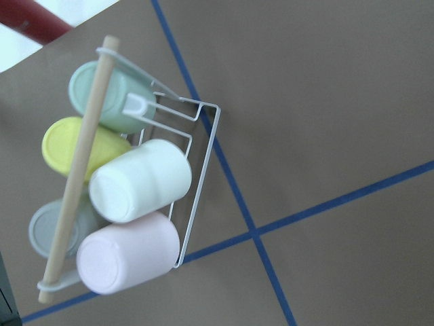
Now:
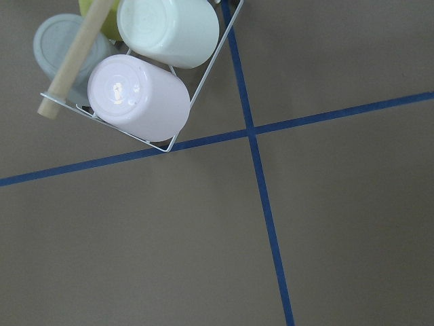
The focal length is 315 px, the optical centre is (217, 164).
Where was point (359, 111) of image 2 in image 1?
[362, 193]
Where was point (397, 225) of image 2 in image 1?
[433, 313]
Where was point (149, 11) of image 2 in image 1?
[113, 190]
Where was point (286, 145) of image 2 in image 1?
[291, 241]
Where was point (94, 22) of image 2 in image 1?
[68, 214]
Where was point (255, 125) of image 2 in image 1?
[257, 226]
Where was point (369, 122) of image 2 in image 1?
[376, 204]
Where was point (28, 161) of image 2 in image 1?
[67, 290]
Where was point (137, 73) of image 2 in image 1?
[111, 249]
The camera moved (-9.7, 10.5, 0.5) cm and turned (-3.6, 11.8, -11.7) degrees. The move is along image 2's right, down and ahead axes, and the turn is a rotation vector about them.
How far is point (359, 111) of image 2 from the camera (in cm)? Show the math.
Match in image 1: (362, 193)
Lens distortion: small
With the camera's turn undone = (362, 193) rotated by (3.6, -11.8, 11.7) degrees = (283, 192)
Shift in y = 192 − 111 = 81 px
Pixels from centre = 192 − 164 = 28 px
Depth = (focal length × move down − pixels from centre × move ahead) / shift = (315 × 10.5 − 28 × 0.5) / 81 = (3307.5 − 14) / 81 = 3293.5 / 81 = 40.7 cm
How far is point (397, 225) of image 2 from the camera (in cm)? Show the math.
Match in image 1: (433, 313)
Lens distortion: small
With the camera's turn undone = (433, 313) rotated by (3.6, -11.8, 11.7) degrees = (317, 306)
Shift in y = 306 − 225 = 81 px
Pixels from centre = 306 − 164 = 142 px
Depth = (focal length × move down − pixels from centre × move ahead) / shift = (315 × 10.5 − 142 × 0.5) / 81 = (3307.5 − 71) / 81 = 3236.5 / 81 = 40.0 cm
